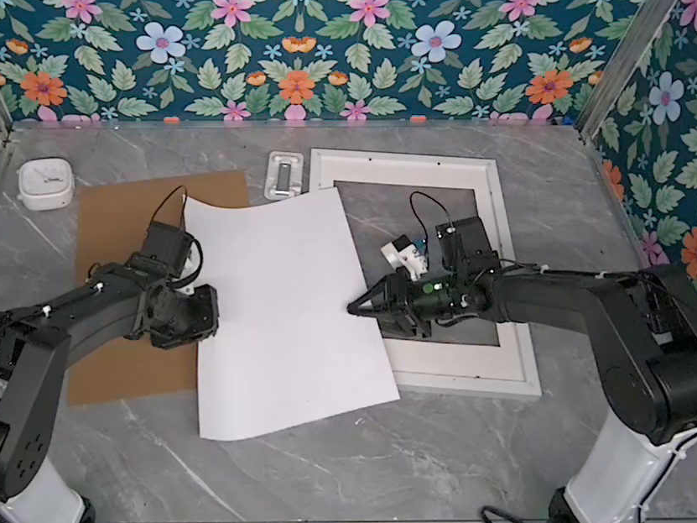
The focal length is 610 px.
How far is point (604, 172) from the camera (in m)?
1.213
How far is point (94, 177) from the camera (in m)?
1.137
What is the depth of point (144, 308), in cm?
68.2
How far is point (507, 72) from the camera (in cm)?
117.0
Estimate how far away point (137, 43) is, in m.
1.114
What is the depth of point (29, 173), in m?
1.099
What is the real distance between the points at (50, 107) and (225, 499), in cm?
80.4
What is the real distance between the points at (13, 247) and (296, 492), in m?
0.608
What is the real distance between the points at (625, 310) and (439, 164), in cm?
62.5
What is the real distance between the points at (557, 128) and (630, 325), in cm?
80.1
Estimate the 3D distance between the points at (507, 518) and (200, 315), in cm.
46.9
